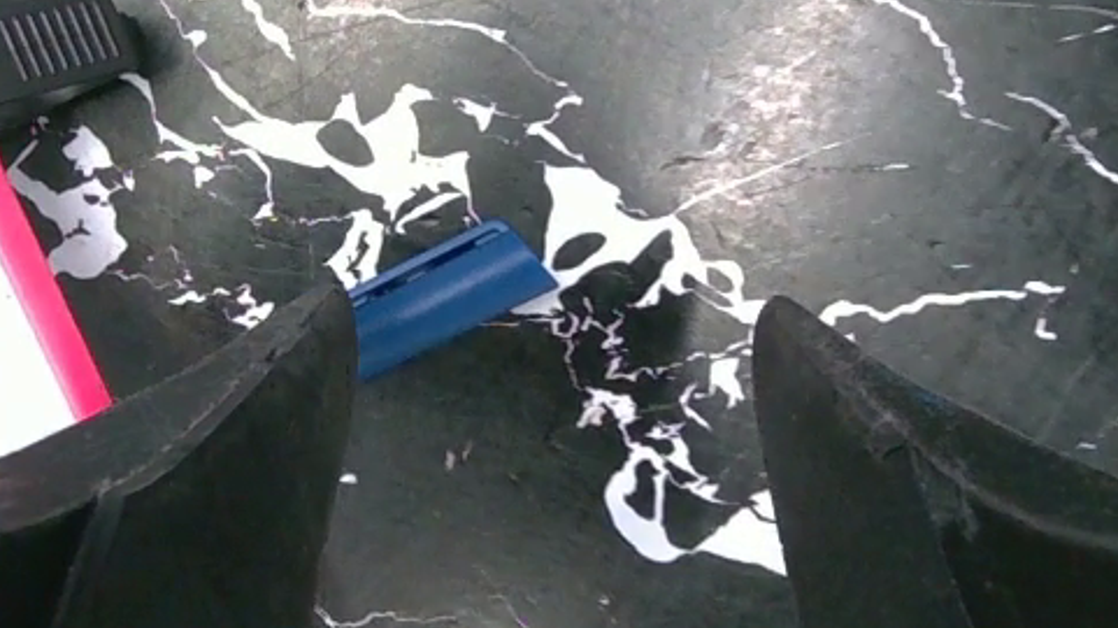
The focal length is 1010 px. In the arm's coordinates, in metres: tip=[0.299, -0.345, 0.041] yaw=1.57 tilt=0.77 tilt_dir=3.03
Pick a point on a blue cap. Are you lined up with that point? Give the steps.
Blue cap: pixel (477, 273)
Going straight down, the gripper lands at: (540, 286)
Error right in the image ≈ -0.010 m
Error up in the image ≈ 0.003 m
Image right, in the arm's axes = (cos(yaw), sin(yaw)) = (cos(1.57), sin(1.57)) = (0.001, 1.000)
Image up, in the arm's axes = (-sin(yaw), cos(yaw)) = (-1.000, 0.001)
Move = error right · image right + error up · image up = -0.010 · (0.001, 1.000) + 0.003 · (-1.000, 0.001) = (-0.003, -0.010) m
New position = tip + move = (0.299, -0.345) + (-0.003, -0.010) = (0.296, -0.355) m
Length of the move = √((-0.003)² + (-0.010)²) = 0.010 m
Lined up (within 0.02 m)? 0.010 < 0.02, so yes
